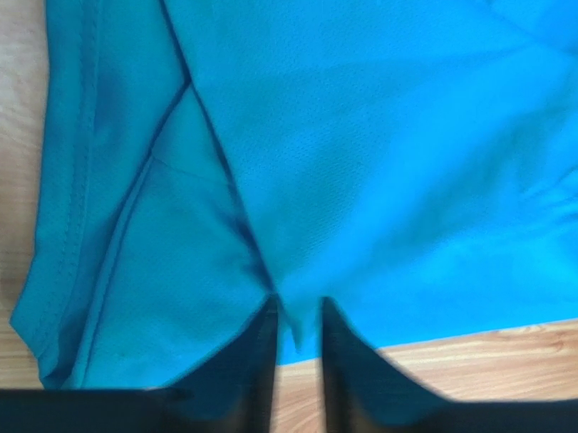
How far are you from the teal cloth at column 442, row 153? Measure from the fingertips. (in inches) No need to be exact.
4 inches
